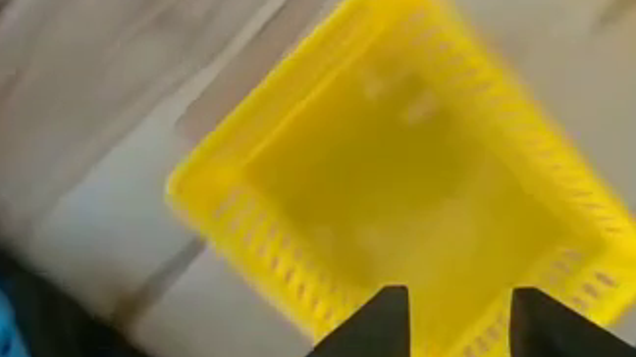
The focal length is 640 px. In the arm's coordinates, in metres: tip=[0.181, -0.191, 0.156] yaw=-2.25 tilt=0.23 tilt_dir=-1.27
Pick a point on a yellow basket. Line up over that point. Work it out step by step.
Yellow basket: at (383, 173)
Where the gripper would land: (384, 188)
Offset right in the picture ≈ -0.001 m
Offset up in the picture ≈ 0.006 m
Picture right, in the arm's axes = (cos(yaw), sin(yaw)) = (cos(-2.25), sin(-2.25)) = (-0.628, -0.778)
Picture up, in the arm's axes = (-sin(yaw), cos(yaw)) = (0.778, -0.628)
Move = offset right × picture right + offset up × picture up = -0.001 × (-0.628, -0.778) + 0.006 × (0.778, -0.628) = (0.005, -0.003) m
Target = tip + move = (0.181, -0.191) + (0.005, -0.003) = (0.186, -0.194) m
Length of the move = √(0.005² + (-0.003)²) = 0.006 m
Lined up already (within 0.02 m)? 0.006 < 0.02, so yes
